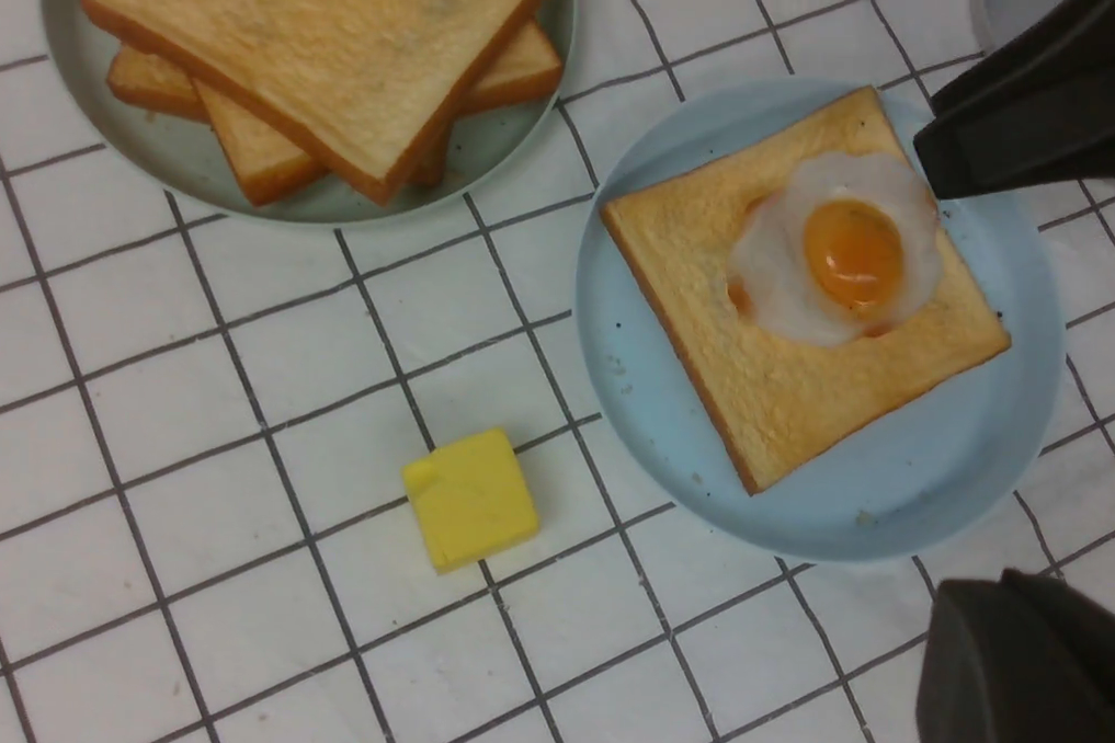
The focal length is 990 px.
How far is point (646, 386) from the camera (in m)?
0.363
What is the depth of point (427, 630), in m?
0.329
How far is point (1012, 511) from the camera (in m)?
0.375
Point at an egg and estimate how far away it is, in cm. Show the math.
Location: (838, 258)
Edges: (834, 152), (834, 345)
Apparent span = 345 - 152 = 193 px
Actual span: about 7.1 cm
Depth = focal length * actual span / apparent span = 990 * 7.1 / 193 = 36.4 cm
